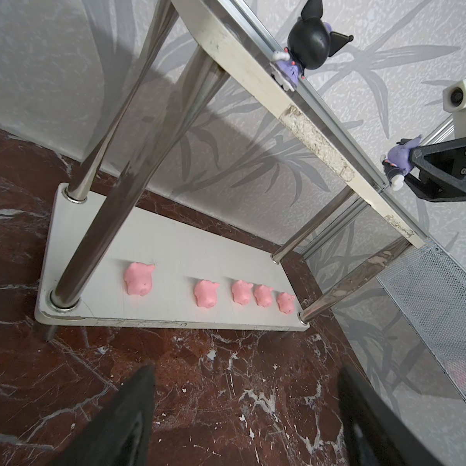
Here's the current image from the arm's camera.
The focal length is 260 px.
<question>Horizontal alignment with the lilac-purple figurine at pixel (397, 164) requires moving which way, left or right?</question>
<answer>right</answer>
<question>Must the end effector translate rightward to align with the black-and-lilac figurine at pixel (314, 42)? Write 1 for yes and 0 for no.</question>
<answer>1</answer>
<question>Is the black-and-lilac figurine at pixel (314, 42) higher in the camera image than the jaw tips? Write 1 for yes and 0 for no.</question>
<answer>1</answer>
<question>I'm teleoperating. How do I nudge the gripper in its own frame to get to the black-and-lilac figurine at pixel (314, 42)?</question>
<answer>right by 0.056 m, up by 0.121 m, forward by 0.191 m</answer>
